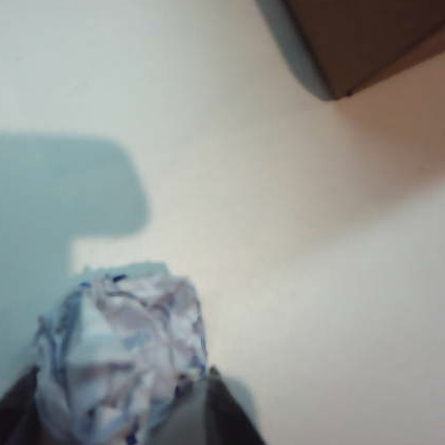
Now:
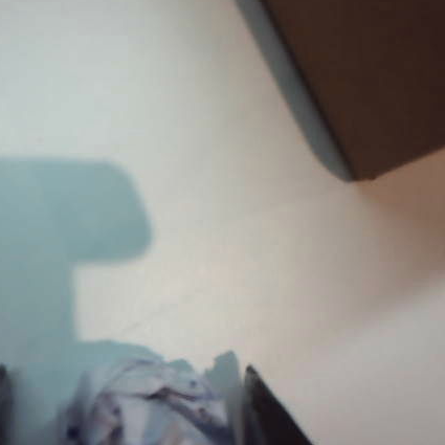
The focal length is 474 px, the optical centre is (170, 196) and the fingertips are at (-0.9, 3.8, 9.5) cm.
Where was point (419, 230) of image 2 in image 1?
[395, 147]
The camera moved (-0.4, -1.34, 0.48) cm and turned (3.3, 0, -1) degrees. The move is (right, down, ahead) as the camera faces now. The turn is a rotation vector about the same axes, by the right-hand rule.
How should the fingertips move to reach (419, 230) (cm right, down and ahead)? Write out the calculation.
Match in image 1: (395, 147)
Lens distortion: small
Without the rotation = (395, 147) rotated by (-3.3, 0, 1) degrees = (395, 178)
Disparity in y = 178 − 230 = -52 px
Pixels from centre = 178 − 196 = -18 px
Depth = (focal length × move down − pixels from centre × move ahead) / disparity = (474 × (-1.34) − (-18) × 0.48) / (-52) = (-635.16 − (-8.64)) / (-52) = -626.52 / (-52) = 12.0 cm
Right of the camera = (x − centre x) × depth / focal length = (419 − 170) × 12.0 / 474 = 6.3 cm
Down from the camera = (y − centre y) × depth / focal length = (230 − 196) × 12.0 / 474 = 0.9 cm
Offset = (right, down, depth) − fingertips = (6.3, 0.9, 12.0) − (-0.9, 3.8, 9.5) = (7.2, -2.9, 2.5) cm
Between the fingers? no
